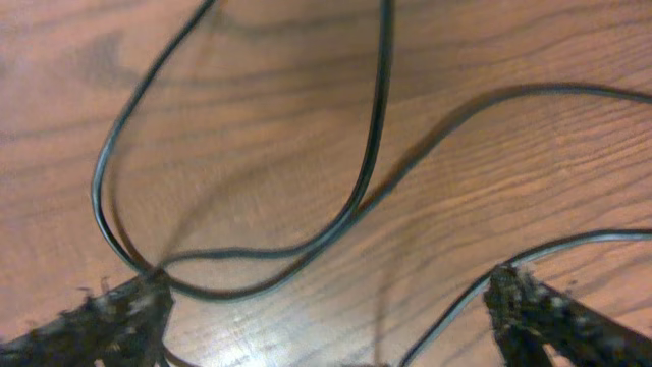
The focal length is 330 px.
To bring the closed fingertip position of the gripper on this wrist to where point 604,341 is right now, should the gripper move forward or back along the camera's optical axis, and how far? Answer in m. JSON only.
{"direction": "back", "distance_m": 0.037}

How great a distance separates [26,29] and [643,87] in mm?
402

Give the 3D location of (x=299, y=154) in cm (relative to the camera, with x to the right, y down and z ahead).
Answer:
(-1.5, -1.8, 21.3)

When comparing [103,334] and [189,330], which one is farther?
[189,330]

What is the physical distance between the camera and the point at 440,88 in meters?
0.214

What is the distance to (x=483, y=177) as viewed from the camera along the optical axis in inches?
8.40

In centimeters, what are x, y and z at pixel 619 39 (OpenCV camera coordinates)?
(19.4, -9.3, 21.4)

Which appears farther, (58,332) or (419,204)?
(419,204)

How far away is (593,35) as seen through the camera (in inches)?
8.44

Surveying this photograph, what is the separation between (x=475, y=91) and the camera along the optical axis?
0.214 metres

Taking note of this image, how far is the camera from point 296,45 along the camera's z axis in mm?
213

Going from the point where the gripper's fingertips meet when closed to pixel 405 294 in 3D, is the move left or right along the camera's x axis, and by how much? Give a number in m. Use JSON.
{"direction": "right", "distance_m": 0.054}

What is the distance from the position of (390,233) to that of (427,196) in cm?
3.4

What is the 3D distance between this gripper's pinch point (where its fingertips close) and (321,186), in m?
0.122

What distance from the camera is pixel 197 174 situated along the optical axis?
0.696 ft

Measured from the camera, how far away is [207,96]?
0.212 meters

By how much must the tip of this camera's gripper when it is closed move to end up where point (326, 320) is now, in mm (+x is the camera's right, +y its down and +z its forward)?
(3, 54, 117)

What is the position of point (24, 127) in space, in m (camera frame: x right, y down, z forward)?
(-0.192, -0.035, 0.211)

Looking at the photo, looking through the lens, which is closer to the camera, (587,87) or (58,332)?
(58,332)

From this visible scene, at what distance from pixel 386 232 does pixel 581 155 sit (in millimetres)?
137

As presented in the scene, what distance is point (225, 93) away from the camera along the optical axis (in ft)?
0.697

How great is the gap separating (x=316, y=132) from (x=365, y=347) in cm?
14.2

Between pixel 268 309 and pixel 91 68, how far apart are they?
19.3 cm

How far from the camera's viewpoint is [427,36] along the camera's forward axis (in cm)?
21.4

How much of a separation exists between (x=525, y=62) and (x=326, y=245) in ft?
0.576
